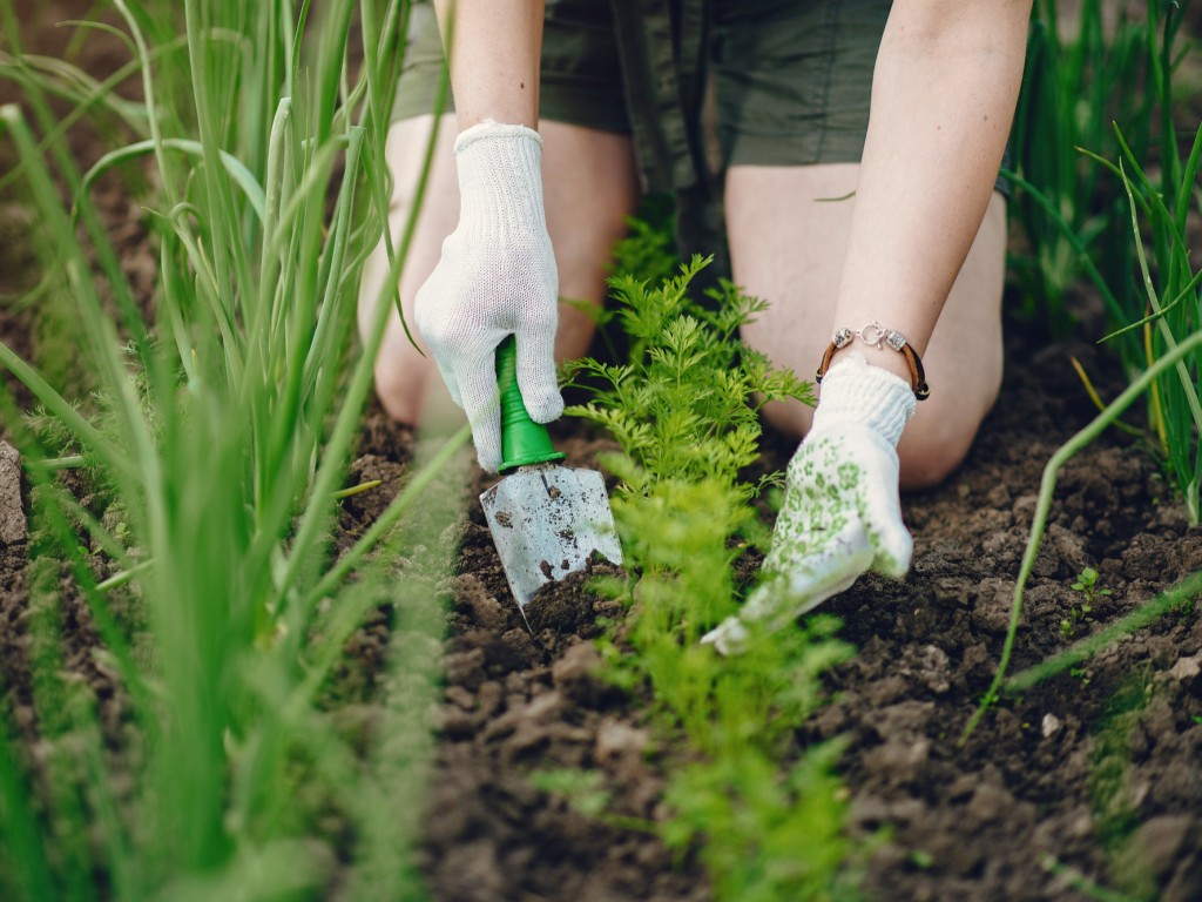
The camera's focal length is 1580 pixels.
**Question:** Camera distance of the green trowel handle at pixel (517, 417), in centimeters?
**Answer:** 90.6 cm.

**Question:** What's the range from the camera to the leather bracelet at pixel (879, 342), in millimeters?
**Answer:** About 894 mm from the camera.

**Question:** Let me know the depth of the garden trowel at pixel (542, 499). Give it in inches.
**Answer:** Close to 35.1 in.

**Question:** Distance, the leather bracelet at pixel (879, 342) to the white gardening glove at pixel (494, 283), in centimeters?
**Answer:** They're about 22.3 cm apart.

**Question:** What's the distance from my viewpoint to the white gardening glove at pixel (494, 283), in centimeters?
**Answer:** Depth: 91.6 cm.

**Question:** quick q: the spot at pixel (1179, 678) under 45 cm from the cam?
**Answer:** no

